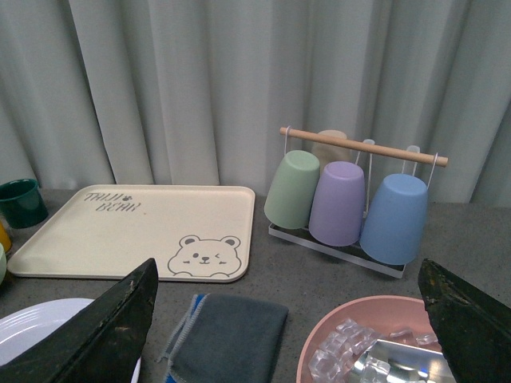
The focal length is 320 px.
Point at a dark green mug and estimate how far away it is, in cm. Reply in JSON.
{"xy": [21, 203], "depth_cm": 57.9}
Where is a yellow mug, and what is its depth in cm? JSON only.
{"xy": [2, 231], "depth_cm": 54.1}
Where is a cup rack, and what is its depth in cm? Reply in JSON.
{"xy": [352, 253], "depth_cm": 49.8}
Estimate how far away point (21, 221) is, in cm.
59.3
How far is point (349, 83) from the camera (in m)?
0.56
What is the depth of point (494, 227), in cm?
58.8
